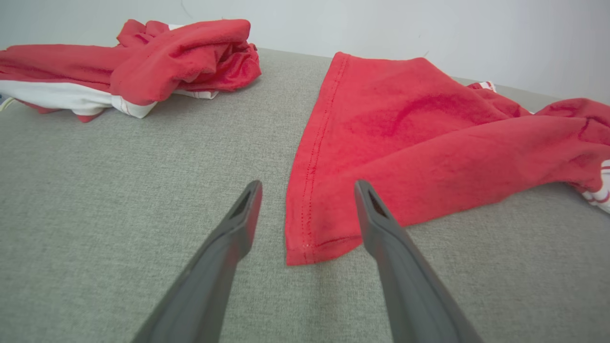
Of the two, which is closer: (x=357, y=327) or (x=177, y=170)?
(x=357, y=327)

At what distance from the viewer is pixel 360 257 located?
0.468 ft

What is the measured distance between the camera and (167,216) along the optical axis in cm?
14.7

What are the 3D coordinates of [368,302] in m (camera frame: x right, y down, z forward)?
(0.038, 0.077, 0.129)

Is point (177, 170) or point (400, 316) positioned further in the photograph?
point (177, 170)

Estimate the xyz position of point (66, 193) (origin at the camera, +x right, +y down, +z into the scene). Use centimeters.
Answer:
(-15.8, 1.9, 14.9)

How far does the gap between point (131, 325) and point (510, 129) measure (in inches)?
10.80

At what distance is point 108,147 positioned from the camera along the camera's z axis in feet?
0.582

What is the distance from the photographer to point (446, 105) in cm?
21.0

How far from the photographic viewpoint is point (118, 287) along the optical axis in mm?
122

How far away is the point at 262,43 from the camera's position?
0.535 metres

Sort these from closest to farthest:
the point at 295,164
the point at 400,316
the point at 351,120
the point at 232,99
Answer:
the point at 400,316 < the point at 295,164 < the point at 351,120 < the point at 232,99

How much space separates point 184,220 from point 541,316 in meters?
0.230

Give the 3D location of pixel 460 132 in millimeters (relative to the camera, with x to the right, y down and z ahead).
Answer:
(119, -24, 170)

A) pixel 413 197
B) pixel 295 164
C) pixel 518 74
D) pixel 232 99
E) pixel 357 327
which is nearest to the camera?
pixel 357 327

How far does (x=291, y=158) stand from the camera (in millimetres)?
186

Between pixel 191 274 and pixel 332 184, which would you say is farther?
pixel 332 184

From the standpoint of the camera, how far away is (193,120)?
0.206m

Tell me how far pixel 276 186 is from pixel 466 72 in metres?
0.635

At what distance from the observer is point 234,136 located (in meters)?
0.196

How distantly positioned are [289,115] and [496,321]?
0.693 ft

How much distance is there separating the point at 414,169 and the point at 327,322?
0.108 metres

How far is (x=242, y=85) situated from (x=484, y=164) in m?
0.221
